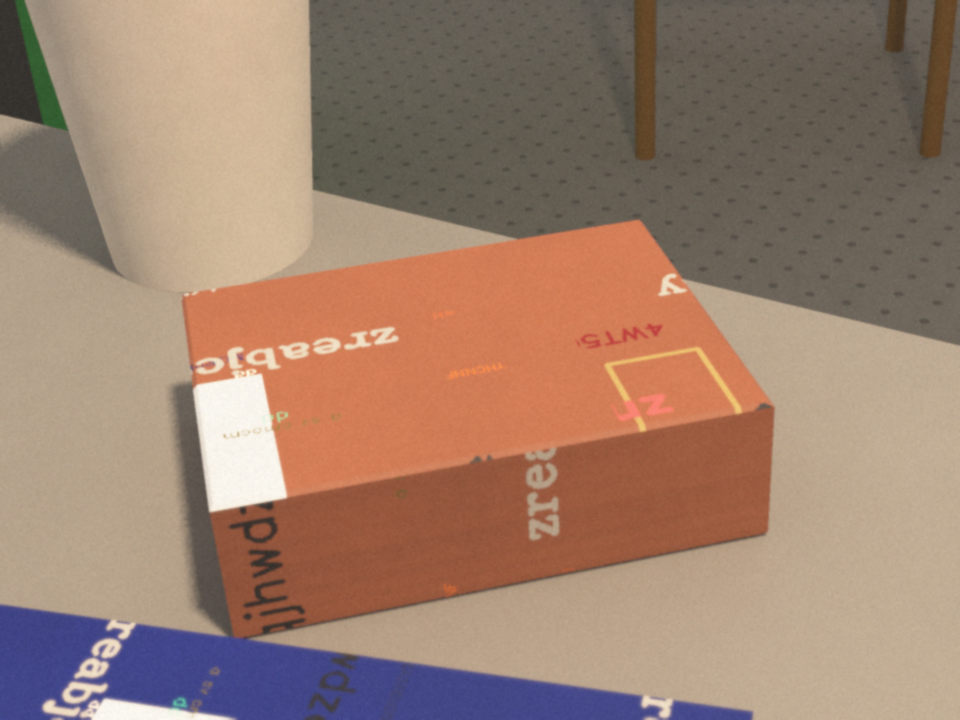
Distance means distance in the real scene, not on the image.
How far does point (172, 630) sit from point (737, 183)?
185.1cm

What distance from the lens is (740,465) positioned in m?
0.258

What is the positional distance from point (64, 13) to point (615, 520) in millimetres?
159

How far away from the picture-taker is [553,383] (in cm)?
26.2

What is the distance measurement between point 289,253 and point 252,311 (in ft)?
0.244

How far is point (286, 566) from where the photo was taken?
24.7 centimetres

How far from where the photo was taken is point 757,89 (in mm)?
2261

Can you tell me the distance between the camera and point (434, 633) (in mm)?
252

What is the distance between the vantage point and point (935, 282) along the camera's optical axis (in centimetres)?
175.7

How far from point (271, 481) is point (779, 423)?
0.349ft

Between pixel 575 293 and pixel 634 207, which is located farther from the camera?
pixel 634 207

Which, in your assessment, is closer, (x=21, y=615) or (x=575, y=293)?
(x=21, y=615)

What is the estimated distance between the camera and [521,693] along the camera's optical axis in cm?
19.7

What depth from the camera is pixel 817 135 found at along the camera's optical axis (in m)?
2.113

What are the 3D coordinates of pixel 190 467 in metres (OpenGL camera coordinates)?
(-0.056, -0.021, -0.296)

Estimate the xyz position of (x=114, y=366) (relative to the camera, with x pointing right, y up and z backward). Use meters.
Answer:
(-0.079, -0.001, -0.329)

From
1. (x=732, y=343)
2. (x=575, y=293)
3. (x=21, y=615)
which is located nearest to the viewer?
(x=21, y=615)

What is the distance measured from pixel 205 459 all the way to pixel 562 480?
5.9 centimetres

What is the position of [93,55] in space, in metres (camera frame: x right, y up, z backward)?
(-0.081, 0.064, -0.320)

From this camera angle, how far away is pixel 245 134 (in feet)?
1.098

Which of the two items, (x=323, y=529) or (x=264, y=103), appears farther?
(x=264, y=103)

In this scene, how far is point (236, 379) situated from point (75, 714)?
0.083 metres

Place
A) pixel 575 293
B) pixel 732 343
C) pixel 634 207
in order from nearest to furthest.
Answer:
1. pixel 575 293
2. pixel 732 343
3. pixel 634 207
